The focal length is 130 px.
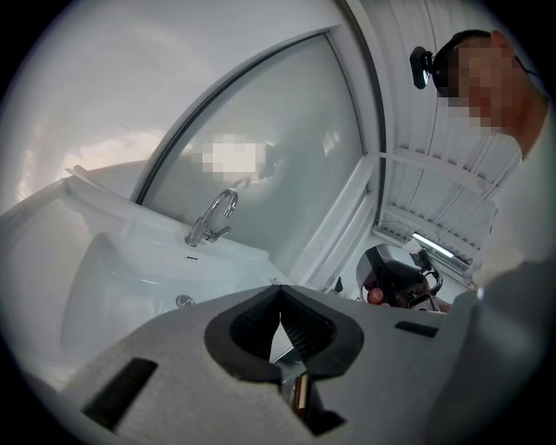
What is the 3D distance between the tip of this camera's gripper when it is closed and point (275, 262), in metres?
1.175

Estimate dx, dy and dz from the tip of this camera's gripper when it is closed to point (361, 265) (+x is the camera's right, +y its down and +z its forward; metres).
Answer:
(0.089, -0.003, 0.024)

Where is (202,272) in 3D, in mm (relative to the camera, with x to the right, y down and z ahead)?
(-295, 196, 452)

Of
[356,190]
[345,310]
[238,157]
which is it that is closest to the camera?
[345,310]

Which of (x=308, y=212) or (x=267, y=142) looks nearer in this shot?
(x=267, y=142)

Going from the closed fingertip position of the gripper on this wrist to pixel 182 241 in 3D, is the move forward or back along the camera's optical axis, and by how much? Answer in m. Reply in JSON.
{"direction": "forward", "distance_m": 0.304}

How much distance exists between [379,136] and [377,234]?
340.7 cm

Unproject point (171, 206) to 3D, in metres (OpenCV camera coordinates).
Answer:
(-0.484, -0.072, 0.497)

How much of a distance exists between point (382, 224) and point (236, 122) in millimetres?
4741

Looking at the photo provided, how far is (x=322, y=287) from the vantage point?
7.554 ft

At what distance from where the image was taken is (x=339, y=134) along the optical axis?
3.512ft

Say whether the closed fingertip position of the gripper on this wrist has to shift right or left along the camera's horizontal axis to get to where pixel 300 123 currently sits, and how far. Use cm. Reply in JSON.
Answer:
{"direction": "right", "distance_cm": 13.8}

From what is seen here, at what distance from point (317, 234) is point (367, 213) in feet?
4.939

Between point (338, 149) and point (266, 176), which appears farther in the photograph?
point (338, 149)

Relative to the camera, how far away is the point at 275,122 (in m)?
0.649

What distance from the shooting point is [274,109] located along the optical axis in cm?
60.4

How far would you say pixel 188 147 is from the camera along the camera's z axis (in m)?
0.450

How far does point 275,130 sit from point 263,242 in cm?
76.7

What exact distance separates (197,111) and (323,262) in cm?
262.2

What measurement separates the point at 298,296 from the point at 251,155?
0.721 meters

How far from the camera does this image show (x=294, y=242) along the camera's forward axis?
1.299m

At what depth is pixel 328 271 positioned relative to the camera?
231.8 centimetres

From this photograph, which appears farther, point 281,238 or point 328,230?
point 328,230

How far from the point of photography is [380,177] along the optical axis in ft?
6.626

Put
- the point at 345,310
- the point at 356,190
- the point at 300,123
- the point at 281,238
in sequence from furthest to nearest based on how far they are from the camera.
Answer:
the point at 356,190 > the point at 281,238 > the point at 300,123 > the point at 345,310

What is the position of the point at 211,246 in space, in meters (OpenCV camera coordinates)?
(-0.292, 0.106, 0.531)

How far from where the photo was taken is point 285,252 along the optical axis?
1268 mm
